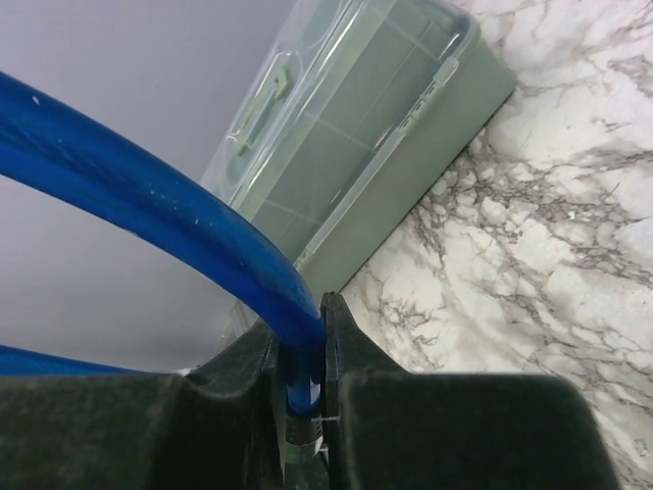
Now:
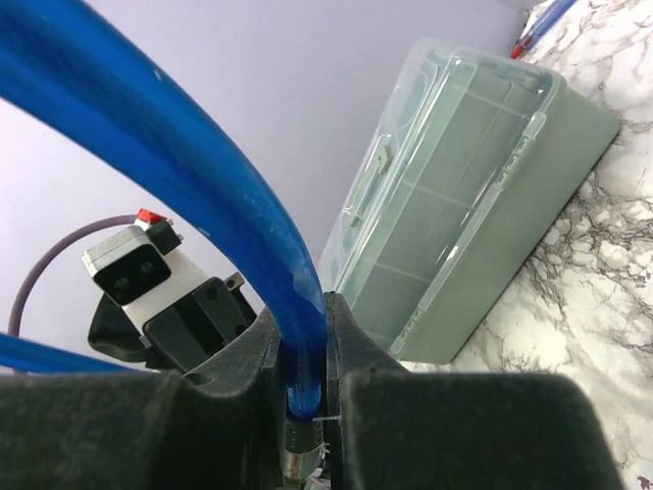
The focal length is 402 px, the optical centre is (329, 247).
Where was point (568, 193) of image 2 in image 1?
[460, 146]
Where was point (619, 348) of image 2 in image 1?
[488, 297]
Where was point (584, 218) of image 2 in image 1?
[470, 173]
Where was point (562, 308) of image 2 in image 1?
[442, 257]
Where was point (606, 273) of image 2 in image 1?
[485, 227]
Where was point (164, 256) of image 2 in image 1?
moved
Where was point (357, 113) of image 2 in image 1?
[248, 21]
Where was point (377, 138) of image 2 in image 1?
[274, 55]
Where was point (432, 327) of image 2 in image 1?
[317, 269]
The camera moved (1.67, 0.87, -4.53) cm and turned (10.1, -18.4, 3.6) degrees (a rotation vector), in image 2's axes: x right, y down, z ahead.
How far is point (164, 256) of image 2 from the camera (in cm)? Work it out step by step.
Match in image 1: it moved, so can't triangulate
Estimated depth: about 27.6 cm
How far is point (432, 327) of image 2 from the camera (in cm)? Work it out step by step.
Match in image 1: (317, 269)
Lens distortion: small
Without the rotation = (317, 269) rotated by (-10.1, 18.4, -3.6) degrees = (455, 341)
Parallax in x = 455 - 432 = 23 px
Pixels from centre = 455 - 329 = 126 px
Depth = (focal length * move right - pixels from centre * move ahead) / parallax = (402 * 1.67 - 126 * (-4.53)) / 23 = (671.34 - (-570.78)) / 23 = 1242.12 / 23 = 54.0 cm
